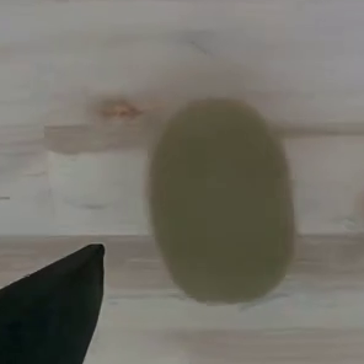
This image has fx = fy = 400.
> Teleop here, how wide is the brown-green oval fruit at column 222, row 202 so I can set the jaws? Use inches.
Around 2.4in, I'd say.
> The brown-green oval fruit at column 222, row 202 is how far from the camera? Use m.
Estimated at 0.166m.
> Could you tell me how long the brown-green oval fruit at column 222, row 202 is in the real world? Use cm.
9.0cm or so.
